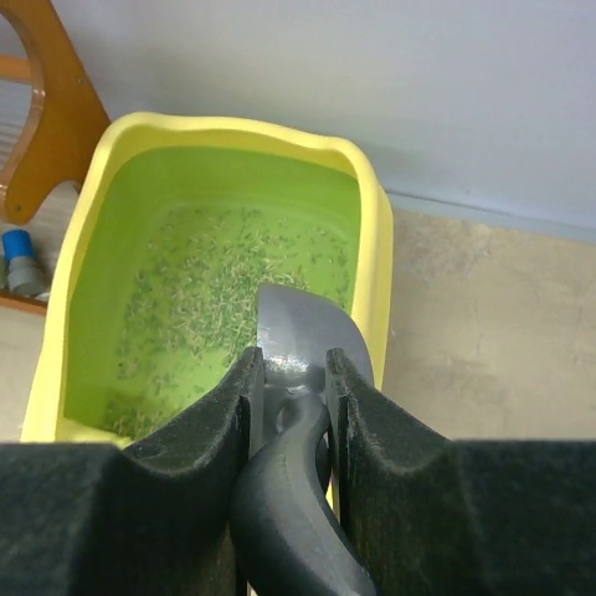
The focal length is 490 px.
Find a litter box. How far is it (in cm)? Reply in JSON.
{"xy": [198, 210], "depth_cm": 54.0}
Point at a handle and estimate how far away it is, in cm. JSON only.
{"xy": [292, 545], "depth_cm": 7.4}
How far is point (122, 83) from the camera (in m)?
0.493
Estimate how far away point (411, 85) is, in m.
0.422
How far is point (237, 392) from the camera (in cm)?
10.4
